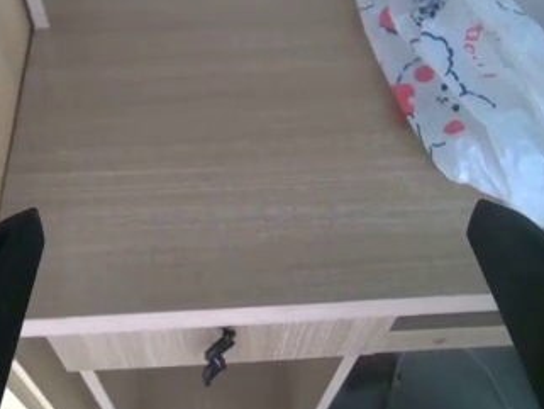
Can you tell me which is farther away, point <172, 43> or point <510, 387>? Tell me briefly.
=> Out of point <172, 43> and point <510, 387>, the one further from the camera is point <510, 387>.
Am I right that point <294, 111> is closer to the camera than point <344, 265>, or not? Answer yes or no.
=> no
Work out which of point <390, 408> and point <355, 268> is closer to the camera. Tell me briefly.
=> Of the two, point <390, 408> and point <355, 268>, the one nearest the camera is point <355, 268>.
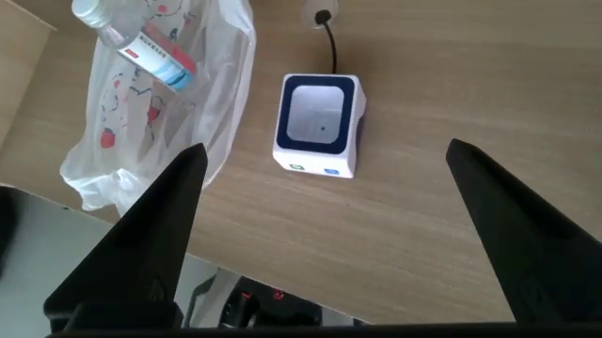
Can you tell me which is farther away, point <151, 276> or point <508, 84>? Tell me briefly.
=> Out of point <151, 276> and point <508, 84>, the one further from the camera is point <508, 84>.
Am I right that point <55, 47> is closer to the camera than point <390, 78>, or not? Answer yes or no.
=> no
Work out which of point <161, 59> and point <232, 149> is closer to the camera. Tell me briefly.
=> Of the two, point <161, 59> and point <232, 149>, the one nearest the camera is point <161, 59>.
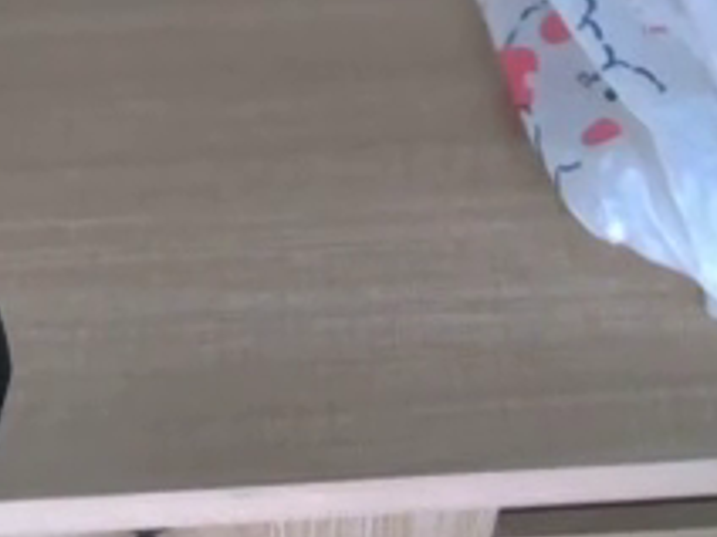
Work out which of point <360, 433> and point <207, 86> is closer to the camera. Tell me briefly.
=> Of the two, point <360, 433> and point <207, 86>, the one nearest the camera is point <360, 433>.
